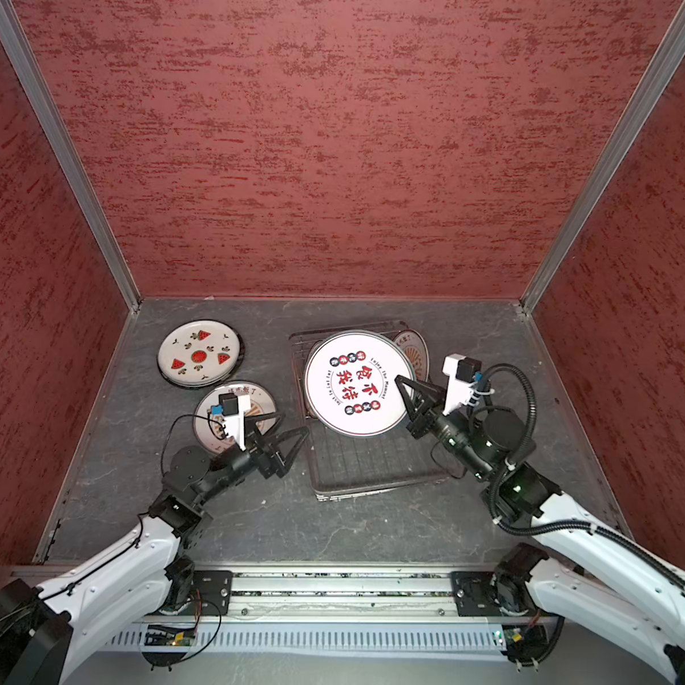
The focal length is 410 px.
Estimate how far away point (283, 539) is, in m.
0.818
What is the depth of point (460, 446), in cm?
63.0
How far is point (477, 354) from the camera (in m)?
1.129
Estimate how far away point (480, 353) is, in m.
1.132
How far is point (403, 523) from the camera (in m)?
0.839
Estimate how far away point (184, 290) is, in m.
1.263
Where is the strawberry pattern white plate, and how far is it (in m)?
(194, 352), 1.083 m
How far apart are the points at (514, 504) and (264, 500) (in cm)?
49.2
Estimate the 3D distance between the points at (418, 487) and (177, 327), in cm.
72.5
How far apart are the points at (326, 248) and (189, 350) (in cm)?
45.9
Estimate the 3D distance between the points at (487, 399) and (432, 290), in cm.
69.2
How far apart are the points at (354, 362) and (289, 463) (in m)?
0.208
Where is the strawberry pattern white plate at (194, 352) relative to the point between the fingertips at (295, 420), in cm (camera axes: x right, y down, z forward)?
-27.9, -11.2, 34.3
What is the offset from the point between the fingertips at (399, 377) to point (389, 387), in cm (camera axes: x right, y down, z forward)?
-1.7, 1.9, 0.8
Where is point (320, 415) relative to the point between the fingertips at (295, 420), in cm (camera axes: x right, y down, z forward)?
4.5, -0.5, 2.3
